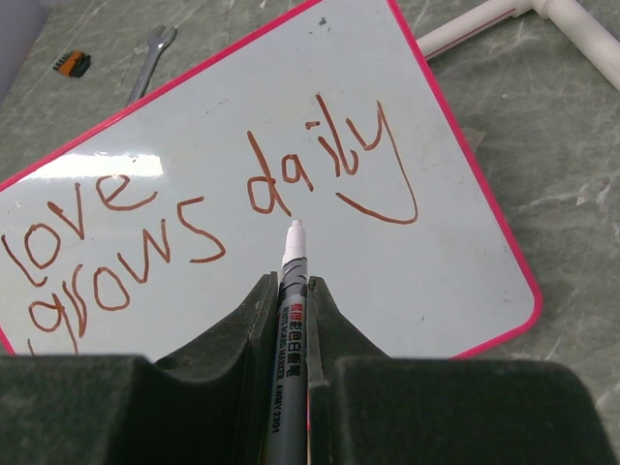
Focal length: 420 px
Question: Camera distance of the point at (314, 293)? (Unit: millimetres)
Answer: About 123 mm from the camera.

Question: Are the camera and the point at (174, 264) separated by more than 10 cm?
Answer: yep

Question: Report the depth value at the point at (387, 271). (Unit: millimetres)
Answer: Roughly 327 mm from the viewpoint.

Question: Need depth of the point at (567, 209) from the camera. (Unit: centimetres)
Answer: It's 37.0 cm away.

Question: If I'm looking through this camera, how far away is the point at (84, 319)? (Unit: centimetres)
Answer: Somewhere near 35.3 cm.

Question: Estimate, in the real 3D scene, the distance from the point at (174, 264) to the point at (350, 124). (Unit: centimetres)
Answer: I get 17.8 cm.

